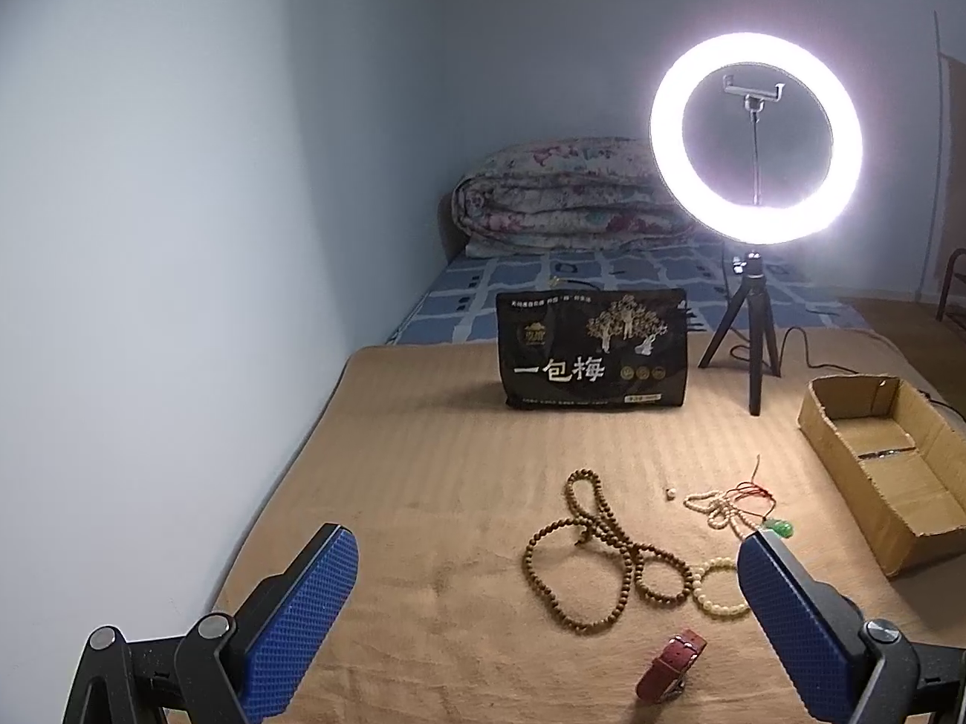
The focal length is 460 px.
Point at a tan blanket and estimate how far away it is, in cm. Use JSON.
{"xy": [445, 687], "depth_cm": 29.1}
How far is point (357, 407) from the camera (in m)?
0.620
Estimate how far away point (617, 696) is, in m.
0.279
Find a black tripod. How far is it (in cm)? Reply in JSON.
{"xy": [767, 335], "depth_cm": 59.0}
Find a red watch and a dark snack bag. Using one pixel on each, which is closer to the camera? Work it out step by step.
Red watch: at (660, 684), depth ≈ 24.8 cm
Dark snack bag: at (569, 348), depth ≈ 56.5 cm
Depths: 24.8 < 56.5
Closer to the camera: red watch
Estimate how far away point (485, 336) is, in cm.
82.0
